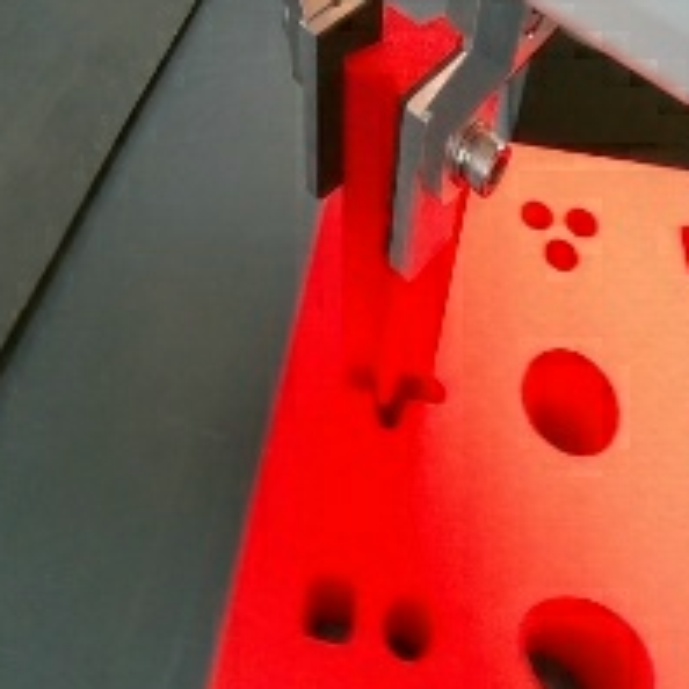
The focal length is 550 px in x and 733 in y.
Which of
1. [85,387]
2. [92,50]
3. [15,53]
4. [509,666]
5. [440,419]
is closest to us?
[509,666]

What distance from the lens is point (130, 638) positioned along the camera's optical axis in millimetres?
215

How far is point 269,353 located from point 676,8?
0.754 ft

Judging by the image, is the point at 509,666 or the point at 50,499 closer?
the point at 509,666

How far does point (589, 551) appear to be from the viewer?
0.180 metres

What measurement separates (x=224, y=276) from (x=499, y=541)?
0.599ft

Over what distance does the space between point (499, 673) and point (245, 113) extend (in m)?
0.300

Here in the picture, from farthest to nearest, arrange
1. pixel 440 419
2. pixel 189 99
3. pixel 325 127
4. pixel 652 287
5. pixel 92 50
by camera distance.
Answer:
pixel 189 99
pixel 92 50
pixel 652 287
pixel 440 419
pixel 325 127

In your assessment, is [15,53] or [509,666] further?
[15,53]

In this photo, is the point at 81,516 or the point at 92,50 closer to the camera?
the point at 81,516

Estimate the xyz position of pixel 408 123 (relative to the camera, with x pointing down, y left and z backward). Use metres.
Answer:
(-0.037, -0.014, -0.118)

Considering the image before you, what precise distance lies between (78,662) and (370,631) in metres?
0.121

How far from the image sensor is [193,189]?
1.085ft

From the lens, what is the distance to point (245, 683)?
16.3cm

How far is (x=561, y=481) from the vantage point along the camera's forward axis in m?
0.191

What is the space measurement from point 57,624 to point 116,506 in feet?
0.131

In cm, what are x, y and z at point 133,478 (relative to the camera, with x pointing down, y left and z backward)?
(4.5, 9.5, -24.5)

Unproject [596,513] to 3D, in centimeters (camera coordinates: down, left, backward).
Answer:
(4.3, -8.5, -18.6)

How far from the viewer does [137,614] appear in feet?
0.719

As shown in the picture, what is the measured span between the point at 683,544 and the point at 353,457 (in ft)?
0.366

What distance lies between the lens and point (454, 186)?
122mm

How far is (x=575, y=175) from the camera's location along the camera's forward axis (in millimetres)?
261

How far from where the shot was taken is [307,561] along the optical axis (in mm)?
179
